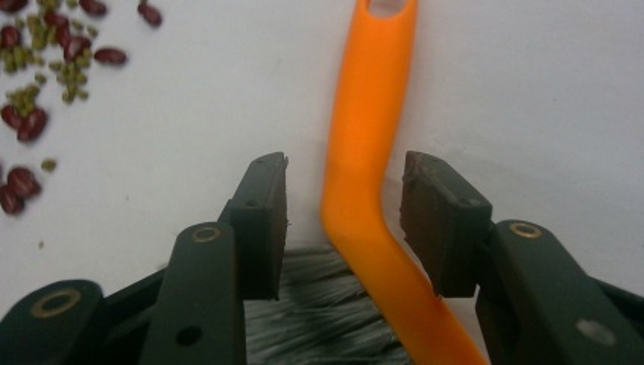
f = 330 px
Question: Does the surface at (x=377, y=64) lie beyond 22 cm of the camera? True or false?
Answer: false

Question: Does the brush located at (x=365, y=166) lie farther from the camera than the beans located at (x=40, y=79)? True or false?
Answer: false

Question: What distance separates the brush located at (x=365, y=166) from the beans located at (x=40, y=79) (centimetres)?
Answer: Roughly 16.0 cm in a straight line.

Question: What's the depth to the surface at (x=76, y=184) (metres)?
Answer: About 0.137 m from the camera.

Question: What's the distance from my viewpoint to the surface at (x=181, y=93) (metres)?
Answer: About 0.142 m.

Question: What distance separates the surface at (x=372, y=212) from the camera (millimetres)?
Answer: Approximately 94 mm.

